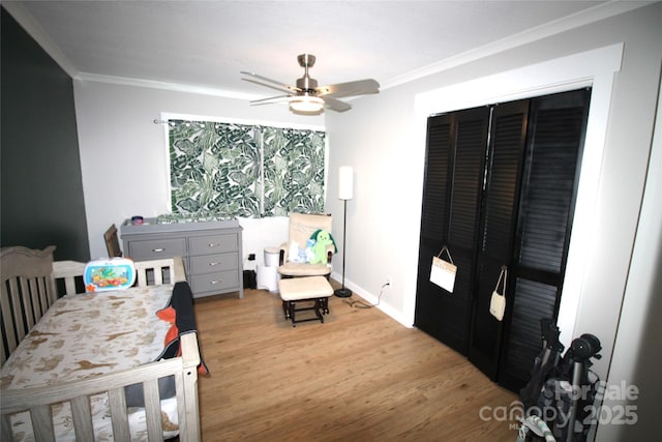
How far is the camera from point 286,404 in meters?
2.07

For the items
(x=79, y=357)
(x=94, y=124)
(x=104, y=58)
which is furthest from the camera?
(x=94, y=124)

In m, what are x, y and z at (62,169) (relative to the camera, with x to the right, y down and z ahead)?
(-2.33, -0.45, 2.61)

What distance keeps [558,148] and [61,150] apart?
12.5 feet

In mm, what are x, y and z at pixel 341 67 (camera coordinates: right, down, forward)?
(97, -1366, 2684)

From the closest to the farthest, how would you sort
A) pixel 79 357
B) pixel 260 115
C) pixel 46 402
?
1. pixel 46 402
2. pixel 79 357
3. pixel 260 115

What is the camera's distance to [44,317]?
1851 mm

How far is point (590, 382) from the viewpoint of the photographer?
1516 millimetres

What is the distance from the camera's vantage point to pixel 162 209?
12.0 ft

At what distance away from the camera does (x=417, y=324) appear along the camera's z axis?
3.07 metres

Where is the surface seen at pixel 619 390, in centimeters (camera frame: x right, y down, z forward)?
(128, 76, 134)

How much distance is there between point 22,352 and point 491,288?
2.91 meters

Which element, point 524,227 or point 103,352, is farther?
point 524,227

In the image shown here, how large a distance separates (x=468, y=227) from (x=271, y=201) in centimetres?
256

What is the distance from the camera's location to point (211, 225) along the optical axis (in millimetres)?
3451

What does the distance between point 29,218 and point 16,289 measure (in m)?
0.47

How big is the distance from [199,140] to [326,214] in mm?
1842

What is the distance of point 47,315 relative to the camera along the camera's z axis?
73.9 inches

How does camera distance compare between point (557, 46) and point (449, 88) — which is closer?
point (557, 46)

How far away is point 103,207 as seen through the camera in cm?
338

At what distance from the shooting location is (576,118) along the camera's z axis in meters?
1.78

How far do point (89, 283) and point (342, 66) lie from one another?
2.63 meters

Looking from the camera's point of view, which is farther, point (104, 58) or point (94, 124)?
point (94, 124)
